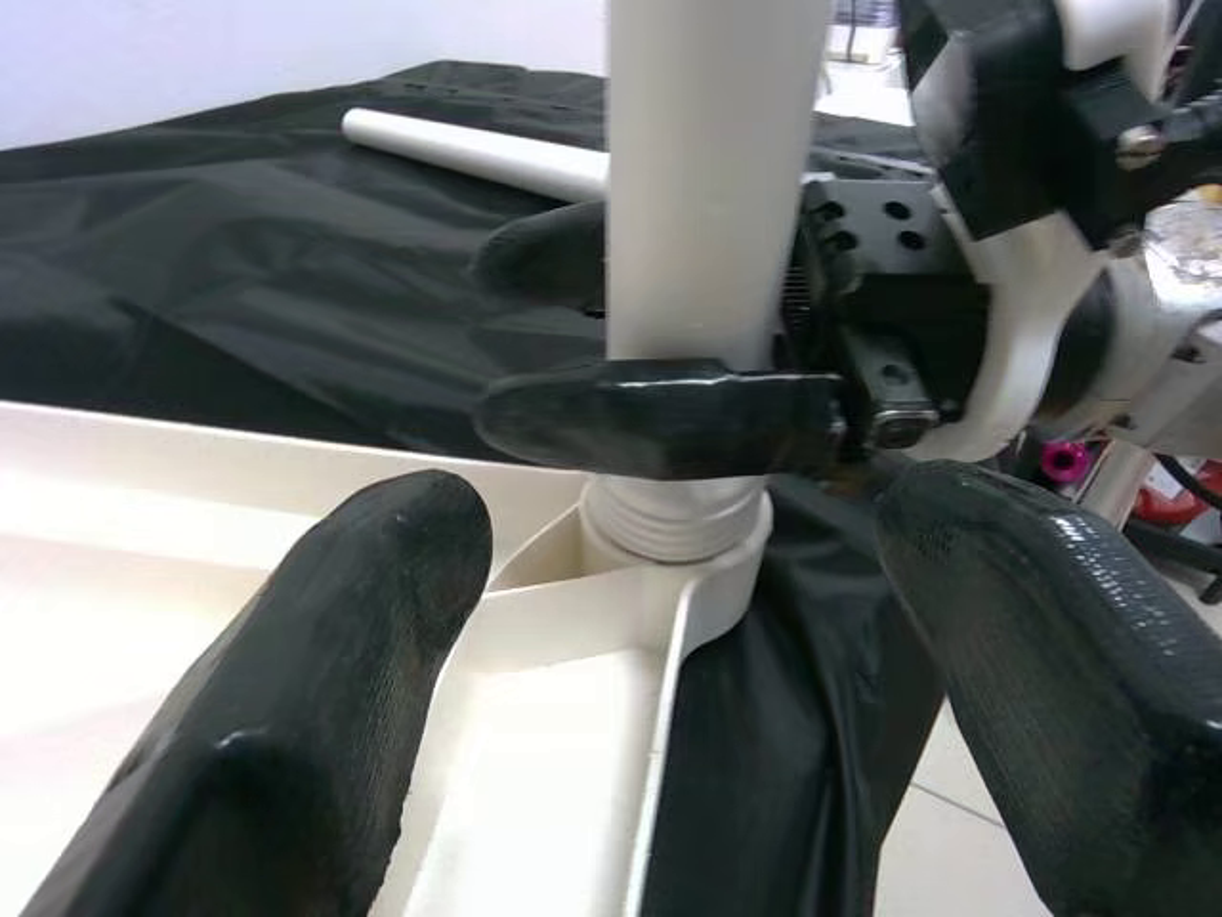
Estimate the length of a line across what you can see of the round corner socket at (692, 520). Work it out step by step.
Real span ≈ 4.7 cm
Opposite edges: (581, 518), (756, 522)
Apparent span = √((756 − 581)² + (522 − 518)²) = 175 px
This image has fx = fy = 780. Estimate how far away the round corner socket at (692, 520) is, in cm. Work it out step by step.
Depth = focal length × real span ÷ apparent span = 780 × 4.7 ÷ 175 = 20.9 cm
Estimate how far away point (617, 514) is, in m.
0.202
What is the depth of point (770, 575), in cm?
24.6
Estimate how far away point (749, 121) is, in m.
0.127
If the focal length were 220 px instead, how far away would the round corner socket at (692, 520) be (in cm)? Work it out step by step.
Depth = focal length × real span ÷ apparent span = 220 × 4.7 ÷ 175 = 5.9 cm
